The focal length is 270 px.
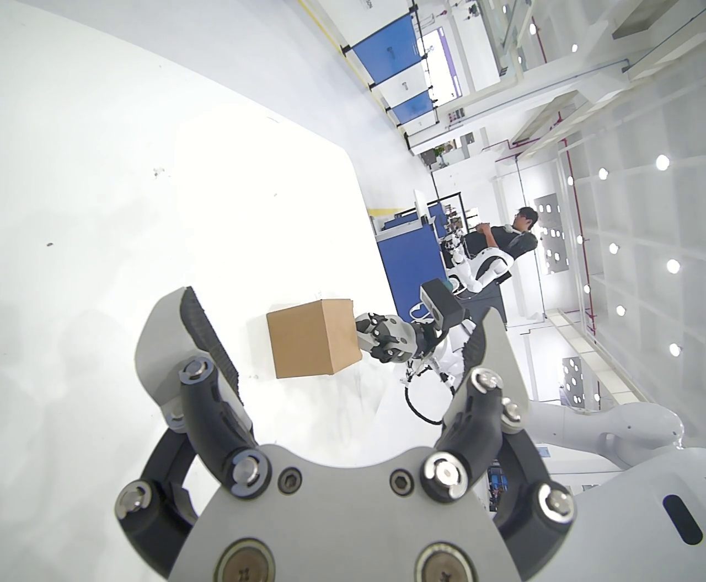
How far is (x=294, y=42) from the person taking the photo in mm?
2323

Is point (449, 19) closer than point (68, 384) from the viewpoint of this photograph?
No

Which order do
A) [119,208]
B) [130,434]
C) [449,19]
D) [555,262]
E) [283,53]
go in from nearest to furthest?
[130,434]
[119,208]
[283,53]
[449,19]
[555,262]

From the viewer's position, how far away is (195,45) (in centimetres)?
125.4

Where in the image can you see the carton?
(310,344)

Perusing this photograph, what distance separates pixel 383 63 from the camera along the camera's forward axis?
3948 millimetres

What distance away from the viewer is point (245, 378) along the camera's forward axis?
0.902 feet

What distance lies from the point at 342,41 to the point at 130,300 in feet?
15.918

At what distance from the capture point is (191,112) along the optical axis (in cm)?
28.3

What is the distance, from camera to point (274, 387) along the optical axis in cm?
30.9

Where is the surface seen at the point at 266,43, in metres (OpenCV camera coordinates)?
(-0.589, -1.933, 1.882)

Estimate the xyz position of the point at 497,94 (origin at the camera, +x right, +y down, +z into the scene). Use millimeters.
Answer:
(2935, -3906, 4791)

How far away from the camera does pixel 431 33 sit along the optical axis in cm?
501.8

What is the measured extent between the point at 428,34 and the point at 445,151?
2383 mm

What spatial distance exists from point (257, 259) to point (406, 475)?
0.311m

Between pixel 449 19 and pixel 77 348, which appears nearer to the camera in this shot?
pixel 77 348

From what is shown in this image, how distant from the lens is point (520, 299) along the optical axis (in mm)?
6333

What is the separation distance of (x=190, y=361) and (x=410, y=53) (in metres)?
5.449
